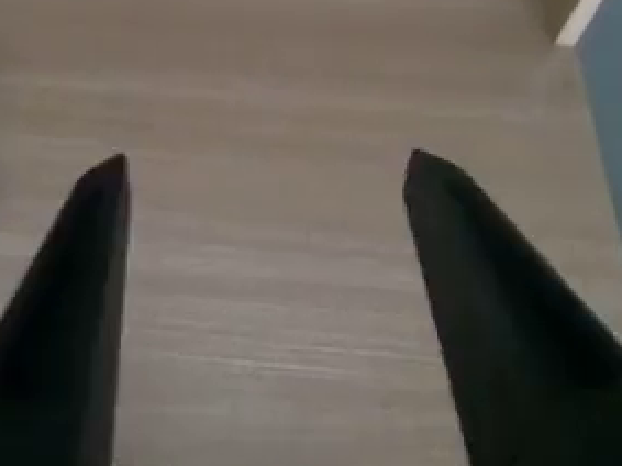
Query: What's the camera depth reading for the spot at [31, 7]?
Result: 51.6 centimeters.
Query: How far from the camera would you say the spot at [258, 86] is?
Result: 50.2 centimeters.
Query: which one closer to camera, the spot at [491, 16] or the spot at [161, 207]?
Result: The spot at [161, 207].
Query: What is the distance between the spot at [31, 7] and the spot at [491, 16], measured point to point?
Result: 34.7 centimeters.
Query: The spot at [491, 100] from the spot at [161, 207], distance?
Result: 24.3 centimeters.
Query: Work out how far the spot at [93, 27] is from the camera's viewpoint.
Result: 51.3 centimeters.
